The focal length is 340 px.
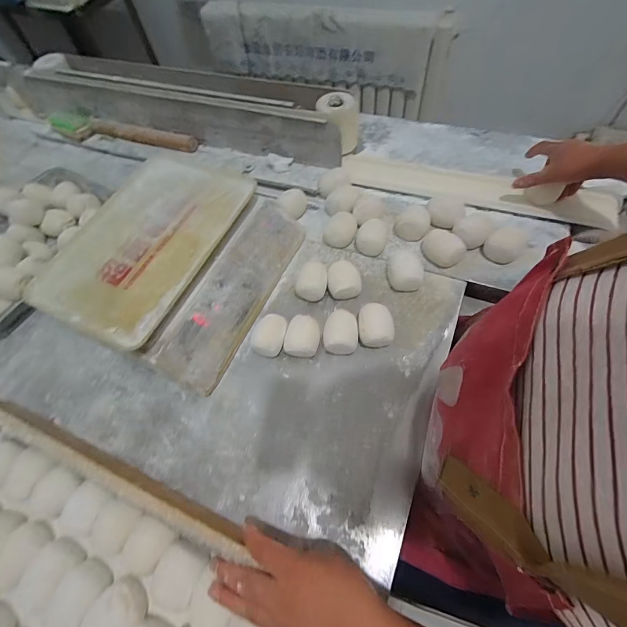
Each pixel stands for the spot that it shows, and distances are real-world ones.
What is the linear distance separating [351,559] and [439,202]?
0.576 metres

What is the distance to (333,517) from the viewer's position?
41.1 centimetres

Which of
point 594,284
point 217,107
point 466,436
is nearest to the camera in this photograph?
point 594,284

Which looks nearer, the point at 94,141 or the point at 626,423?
the point at 626,423

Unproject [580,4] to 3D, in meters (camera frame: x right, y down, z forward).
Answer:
(0.763, -0.884, 0.959)

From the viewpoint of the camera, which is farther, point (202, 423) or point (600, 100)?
point (600, 100)

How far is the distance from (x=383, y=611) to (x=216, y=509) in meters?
0.227

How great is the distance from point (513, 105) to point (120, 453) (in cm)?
163.5

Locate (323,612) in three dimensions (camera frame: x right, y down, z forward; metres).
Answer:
(0.008, 0.255, 0.286)

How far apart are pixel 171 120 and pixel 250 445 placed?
0.726 meters

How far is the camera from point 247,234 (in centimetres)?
54.7

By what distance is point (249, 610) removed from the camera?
30.8 cm

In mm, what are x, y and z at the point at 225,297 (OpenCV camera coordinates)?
(-136, -25, 518)

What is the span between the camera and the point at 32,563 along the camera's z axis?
15.10 inches

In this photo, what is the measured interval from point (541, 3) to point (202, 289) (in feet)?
4.254

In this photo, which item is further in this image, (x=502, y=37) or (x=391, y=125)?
(x=502, y=37)

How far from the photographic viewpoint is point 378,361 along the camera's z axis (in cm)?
49.8

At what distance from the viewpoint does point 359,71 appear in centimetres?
127.0

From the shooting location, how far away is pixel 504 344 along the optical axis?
0.998 ft

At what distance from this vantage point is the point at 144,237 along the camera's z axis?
0.524 metres

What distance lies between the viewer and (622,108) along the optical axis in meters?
1.186

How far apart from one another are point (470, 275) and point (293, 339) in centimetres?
31.1

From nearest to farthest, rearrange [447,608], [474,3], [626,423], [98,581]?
[626,423]
[98,581]
[447,608]
[474,3]
